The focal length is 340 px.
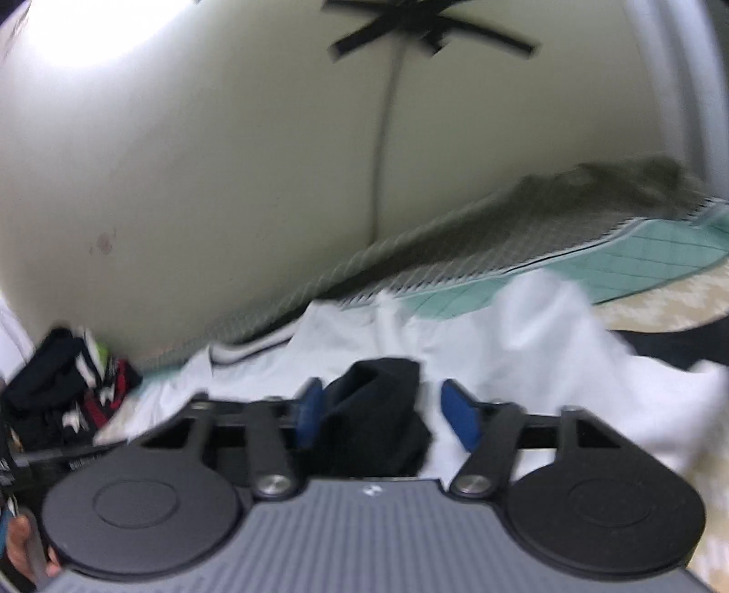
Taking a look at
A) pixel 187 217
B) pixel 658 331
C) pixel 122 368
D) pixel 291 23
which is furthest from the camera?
pixel 122 368

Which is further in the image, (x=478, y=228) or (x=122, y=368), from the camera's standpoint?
(x=122, y=368)

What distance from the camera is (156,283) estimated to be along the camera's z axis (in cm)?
39.6

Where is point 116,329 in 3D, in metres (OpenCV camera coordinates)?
(-0.450, 0.039, 0.461)

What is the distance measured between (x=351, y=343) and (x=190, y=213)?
24.3 centimetres

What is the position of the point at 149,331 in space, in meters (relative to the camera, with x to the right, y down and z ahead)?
(-0.363, 0.041, 0.453)

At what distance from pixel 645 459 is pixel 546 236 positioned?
9.76 inches

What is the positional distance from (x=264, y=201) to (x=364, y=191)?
0.104 meters

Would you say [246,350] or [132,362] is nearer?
[246,350]

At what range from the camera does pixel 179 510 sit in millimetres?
43

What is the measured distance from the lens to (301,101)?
0.264 metres

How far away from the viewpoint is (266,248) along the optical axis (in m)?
0.354

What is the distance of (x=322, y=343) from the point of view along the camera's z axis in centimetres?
28.4

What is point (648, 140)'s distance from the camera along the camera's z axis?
23.2 cm

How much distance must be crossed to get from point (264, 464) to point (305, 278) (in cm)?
32.1

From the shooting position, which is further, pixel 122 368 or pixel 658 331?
pixel 122 368

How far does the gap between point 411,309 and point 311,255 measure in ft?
0.444

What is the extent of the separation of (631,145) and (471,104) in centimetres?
16.9

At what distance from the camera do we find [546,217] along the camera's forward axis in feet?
0.872

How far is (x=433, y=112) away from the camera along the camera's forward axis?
26.1 cm

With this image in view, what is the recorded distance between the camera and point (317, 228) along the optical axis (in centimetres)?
33.7

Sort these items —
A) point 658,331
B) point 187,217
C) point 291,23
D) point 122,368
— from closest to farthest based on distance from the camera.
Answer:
point 658,331
point 291,23
point 187,217
point 122,368

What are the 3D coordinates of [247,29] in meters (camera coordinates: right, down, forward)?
(-0.120, -0.254, 0.220)
